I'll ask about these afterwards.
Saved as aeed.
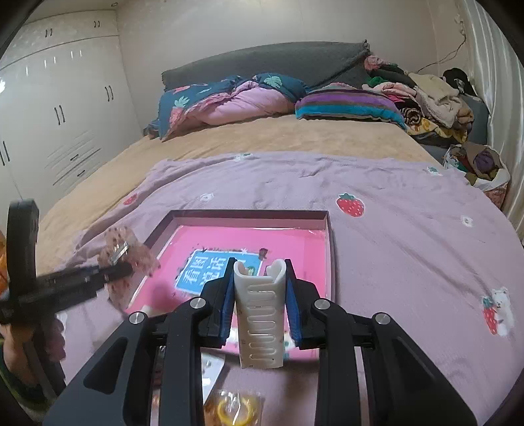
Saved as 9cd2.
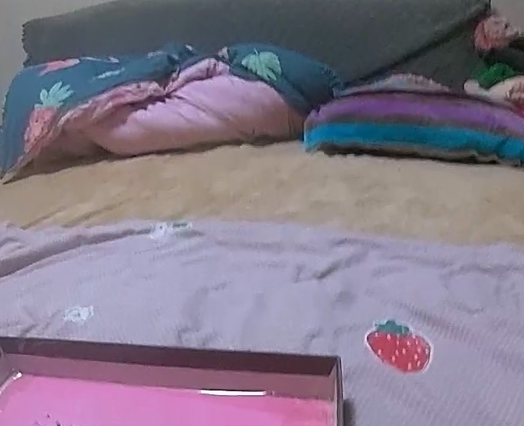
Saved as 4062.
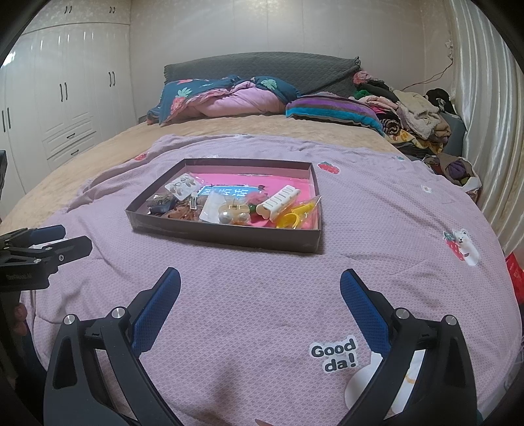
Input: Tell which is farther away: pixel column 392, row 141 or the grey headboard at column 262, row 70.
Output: grey headboard at column 262, row 70
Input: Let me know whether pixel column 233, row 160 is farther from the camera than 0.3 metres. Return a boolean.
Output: True
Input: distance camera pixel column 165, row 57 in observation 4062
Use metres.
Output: 1.756
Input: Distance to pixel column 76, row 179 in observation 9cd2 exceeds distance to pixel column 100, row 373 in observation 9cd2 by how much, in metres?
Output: 0.771
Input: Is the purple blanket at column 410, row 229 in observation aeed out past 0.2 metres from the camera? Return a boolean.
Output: True
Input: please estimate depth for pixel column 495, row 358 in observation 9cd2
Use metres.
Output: 0.335
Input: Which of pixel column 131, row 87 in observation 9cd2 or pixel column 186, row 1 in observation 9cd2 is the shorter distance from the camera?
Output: pixel column 131, row 87 in observation 9cd2
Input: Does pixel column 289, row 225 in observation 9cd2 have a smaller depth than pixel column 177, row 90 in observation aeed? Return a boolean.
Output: True
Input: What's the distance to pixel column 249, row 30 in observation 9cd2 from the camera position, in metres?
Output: 1.916
